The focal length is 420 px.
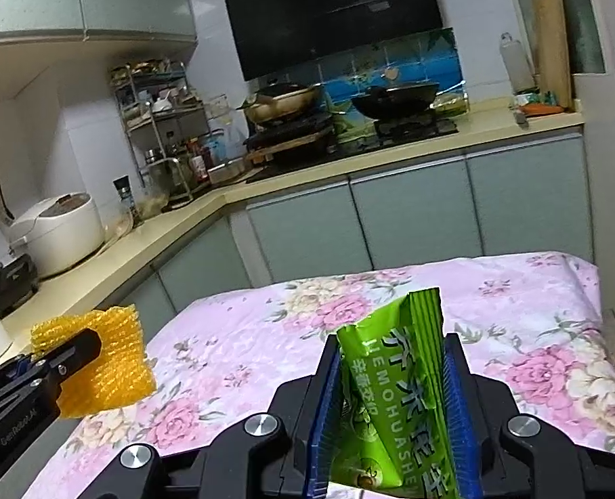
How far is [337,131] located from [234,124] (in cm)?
47.2

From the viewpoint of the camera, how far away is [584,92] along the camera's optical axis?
920 millimetres

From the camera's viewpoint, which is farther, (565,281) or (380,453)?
(565,281)

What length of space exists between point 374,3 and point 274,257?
41.11 inches

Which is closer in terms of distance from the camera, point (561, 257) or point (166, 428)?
point (166, 428)

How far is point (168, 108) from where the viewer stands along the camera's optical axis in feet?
5.062

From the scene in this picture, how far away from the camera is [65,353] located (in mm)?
199

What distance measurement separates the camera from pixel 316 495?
0.067m

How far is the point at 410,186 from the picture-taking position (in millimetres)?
1224

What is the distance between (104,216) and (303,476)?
1.456 m

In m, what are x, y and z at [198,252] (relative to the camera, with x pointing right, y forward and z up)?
(-0.327, 1.221, -0.010)

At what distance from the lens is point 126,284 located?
3.005 ft

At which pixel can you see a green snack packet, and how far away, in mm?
(397, 412), 100 mm

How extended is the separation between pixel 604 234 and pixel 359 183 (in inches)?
30.87

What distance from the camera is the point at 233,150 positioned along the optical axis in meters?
1.809

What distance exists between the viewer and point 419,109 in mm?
1387

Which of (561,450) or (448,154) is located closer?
(561,450)

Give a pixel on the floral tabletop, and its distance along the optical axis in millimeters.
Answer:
(532, 378), 328 millimeters

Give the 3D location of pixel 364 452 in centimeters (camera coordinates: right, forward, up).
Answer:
(1.3, 10.1, -5.4)
